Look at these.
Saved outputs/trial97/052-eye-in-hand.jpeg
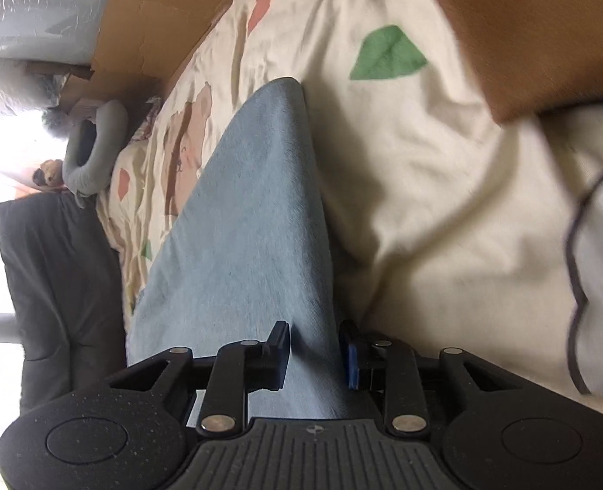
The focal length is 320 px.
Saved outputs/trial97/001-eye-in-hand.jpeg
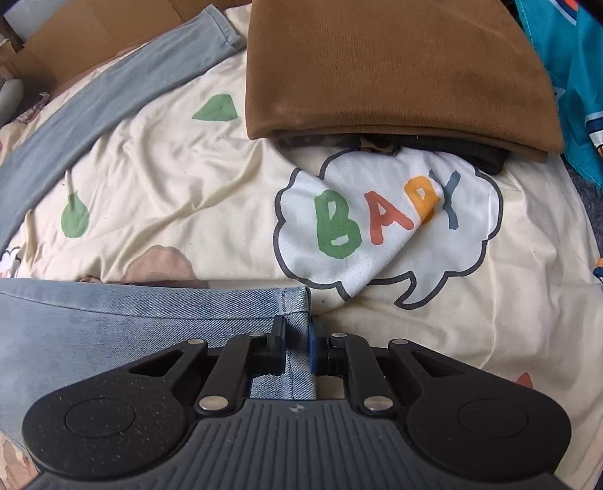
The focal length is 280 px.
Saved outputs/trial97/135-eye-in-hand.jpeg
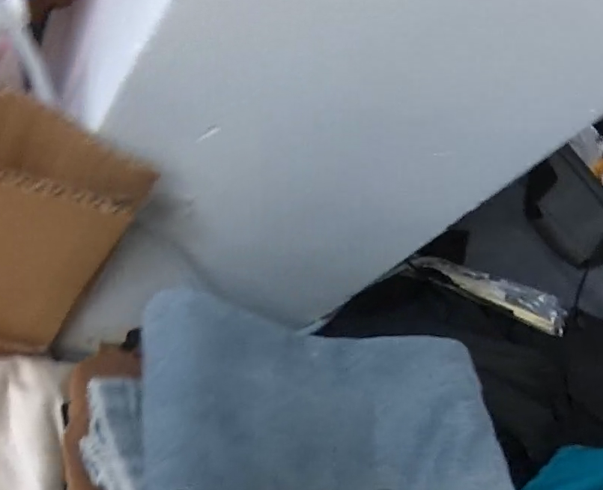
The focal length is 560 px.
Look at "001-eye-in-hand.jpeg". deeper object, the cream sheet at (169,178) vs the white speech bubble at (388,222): The cream sheet
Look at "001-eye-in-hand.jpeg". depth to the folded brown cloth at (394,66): 157 mm
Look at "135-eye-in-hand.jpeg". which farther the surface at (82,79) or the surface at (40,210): The surface at (82,79)
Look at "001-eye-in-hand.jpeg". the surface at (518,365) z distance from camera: 136 mm
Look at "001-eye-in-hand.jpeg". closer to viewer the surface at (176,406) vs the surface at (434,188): The surface at (176,406)
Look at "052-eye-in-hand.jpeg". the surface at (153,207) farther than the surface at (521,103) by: 509 mm
